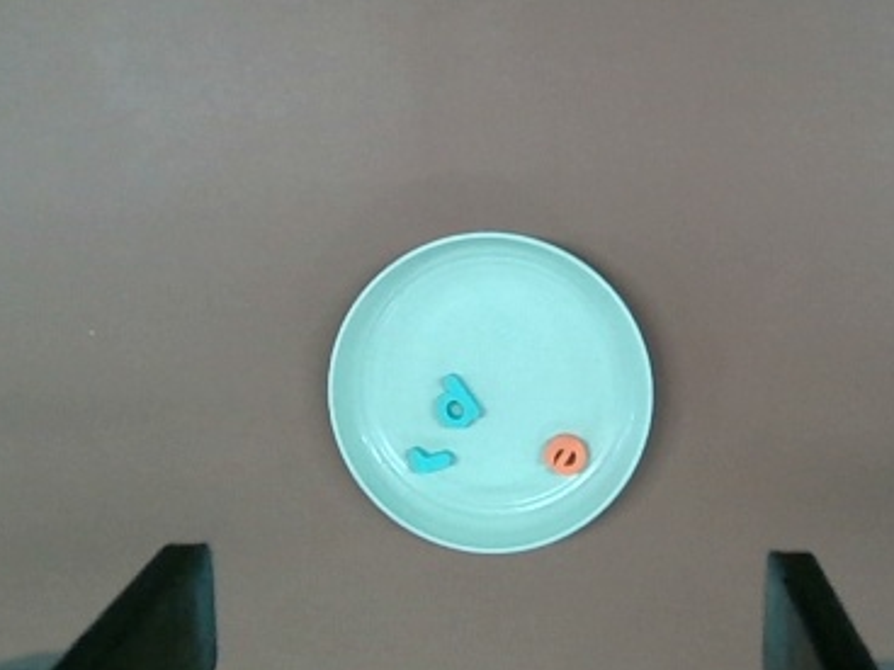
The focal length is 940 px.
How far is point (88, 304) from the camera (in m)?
0.612
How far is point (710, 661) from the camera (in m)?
0.598
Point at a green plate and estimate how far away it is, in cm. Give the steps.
Location: (501, 324)
Endpoints: (329, 393), (652, 393)
Size in pixels = 652 - 329 = 323 px
Physical size ≈ 19.9 cm
Depth = focal length · physical size / size in pixels = 940 · 19.9 / 323 = 57.9 cm
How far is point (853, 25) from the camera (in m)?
0.567
